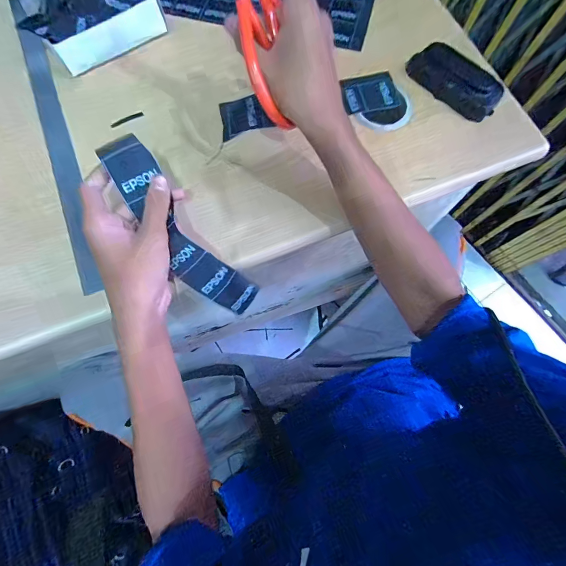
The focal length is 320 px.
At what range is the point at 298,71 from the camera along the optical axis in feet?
0.830

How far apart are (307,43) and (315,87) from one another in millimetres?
31

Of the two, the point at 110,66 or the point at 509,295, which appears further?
the point at 509,295

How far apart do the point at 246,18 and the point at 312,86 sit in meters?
0.071

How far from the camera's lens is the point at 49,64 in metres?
0.376

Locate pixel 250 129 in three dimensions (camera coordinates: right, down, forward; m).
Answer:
(-0.037, -0.173, 0.355)

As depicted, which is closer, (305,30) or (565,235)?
(305,30)

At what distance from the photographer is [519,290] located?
3.447 ft

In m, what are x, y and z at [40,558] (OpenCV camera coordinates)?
(-0.394, 0.448, 0.521)

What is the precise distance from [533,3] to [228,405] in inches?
38.95

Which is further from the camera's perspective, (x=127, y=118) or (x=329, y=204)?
(x=127, y=118)

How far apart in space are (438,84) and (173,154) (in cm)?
31.4

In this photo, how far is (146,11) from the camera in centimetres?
37.3

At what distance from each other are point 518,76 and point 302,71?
0.796 meters

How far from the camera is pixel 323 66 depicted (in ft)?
0.825

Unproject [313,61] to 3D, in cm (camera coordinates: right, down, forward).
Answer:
(2.4, -17.5, 24.9)

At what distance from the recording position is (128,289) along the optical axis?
0.250 meters

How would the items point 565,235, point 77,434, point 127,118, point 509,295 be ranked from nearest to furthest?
point 127,118, point 77,434, point 565,235, point 509,295

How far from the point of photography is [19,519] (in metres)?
0.530

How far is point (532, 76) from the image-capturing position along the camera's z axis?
0.711 m

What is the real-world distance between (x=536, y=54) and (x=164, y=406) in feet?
3.208

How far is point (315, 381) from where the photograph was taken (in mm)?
501

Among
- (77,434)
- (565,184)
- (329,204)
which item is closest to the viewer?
(329,204)
